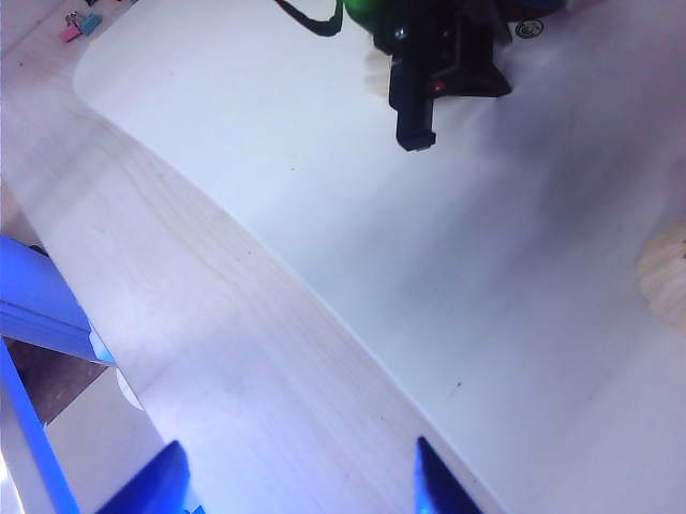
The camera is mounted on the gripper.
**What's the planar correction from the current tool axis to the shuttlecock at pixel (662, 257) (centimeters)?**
right 16 cm, down 5 cm

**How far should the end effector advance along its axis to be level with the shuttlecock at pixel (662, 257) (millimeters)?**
151 mm

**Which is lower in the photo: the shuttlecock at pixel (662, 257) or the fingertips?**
the fingertips

